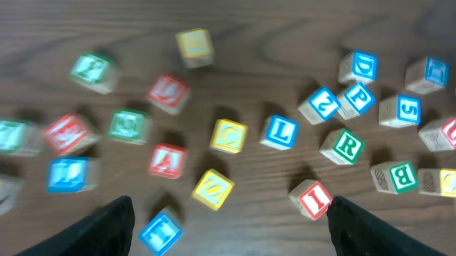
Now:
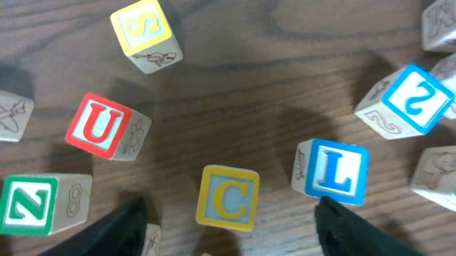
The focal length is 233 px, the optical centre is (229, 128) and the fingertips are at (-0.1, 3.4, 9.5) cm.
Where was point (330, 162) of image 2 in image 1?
[280, 127]
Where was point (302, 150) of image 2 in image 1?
[267, 121]
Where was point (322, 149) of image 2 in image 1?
[277, 120]
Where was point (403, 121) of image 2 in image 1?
[317, 113]
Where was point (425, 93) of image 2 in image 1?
[328, 101]
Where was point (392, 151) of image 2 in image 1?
[314, 131]
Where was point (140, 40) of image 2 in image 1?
[193, 51]
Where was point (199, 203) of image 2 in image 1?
[214, 136]
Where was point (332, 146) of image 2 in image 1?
[282, 119]
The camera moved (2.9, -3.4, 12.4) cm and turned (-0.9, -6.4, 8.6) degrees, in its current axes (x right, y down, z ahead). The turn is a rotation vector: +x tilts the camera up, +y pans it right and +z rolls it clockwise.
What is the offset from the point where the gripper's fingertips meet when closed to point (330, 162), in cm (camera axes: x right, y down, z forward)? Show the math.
Match in image 1: (280, 127)
Lens distortion: small
With the camera's turn undone = (280, 127) rotated by (0.9, 6.4, -8.6) degrees = (307, 113)
Shift in y = 113 - 162 = -49 px
Pixels from centre = 113 - 128 = -15 px
Depth = (focal length * move down - pixels from centre * move ahead) / shift = (233 * (-3.4) - (-15) * 12.4) / (-49) = (-792.2 - (-186)) / (-49) = -606.2 / (-49) = 12.4 cm
Right of the camera = (x - centre x) * depth / focal length = (330 - 229) * 12.4 / 233 = 5.4 cm
Down from the camera = (y - centre y) * depth / focal length = (162 - 128) * 12.4 / 233 = 1.8 cm
From the fingertips = (right, down, depth) - fingertips = (5.4, 1.8, 12.4) - (-0.1, 3.4, 9.5) = (5.5, -1.6, 2.9) cm
Would the fingertips close on that exact spot? no
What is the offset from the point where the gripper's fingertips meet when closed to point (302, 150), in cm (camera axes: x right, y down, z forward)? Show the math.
Match in image 1: (267, 121)
Lens distortion: small
With the camera's turn undone = (267, 121) rotated by (0.9, 6.4, -8.6) degrees = (292, 109)
Shift in y = 109 - 150 = -41 px
Pixels from centre = 109 - 128 = -19 px
Depth = (focal length * move down - pixels from centre * move ahead) / shift = (233 * (-3.4) - (-19) * 12.4) / (-41) = (-792.2 - (-235.6)) / (-41) = -556.6 / (-41) = 13.6 cm
Right of the camera = (x - centre x) * depth / focal length = (302 - 229) * 13.6 / 233 = 4.3 cm
Down from the camera = (y - centre y) * depth / focal length = (150 - 128) * 13.6 / 233 = 1.3 cm
From the fingertips = (right, down, depth) - fingertips = (4.3, 1.3, 13.6) - (-0.1, 3.4, 9.5) = (4.4, -2.1, 4.1) cm
Would the fingertips close on that exact spot? no
